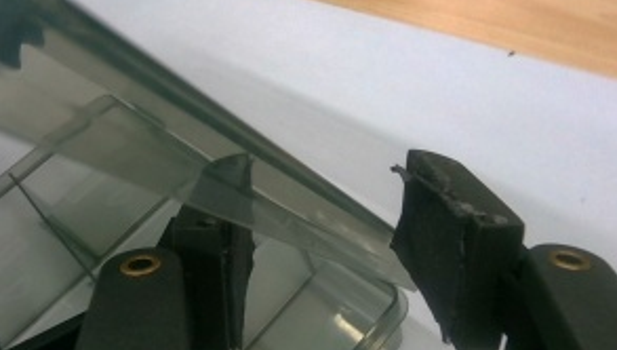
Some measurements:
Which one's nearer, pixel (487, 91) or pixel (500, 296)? Pixel (500, 296)
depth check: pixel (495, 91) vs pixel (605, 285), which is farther Pixel (495, 91)
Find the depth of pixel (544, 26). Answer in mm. About 293 mm
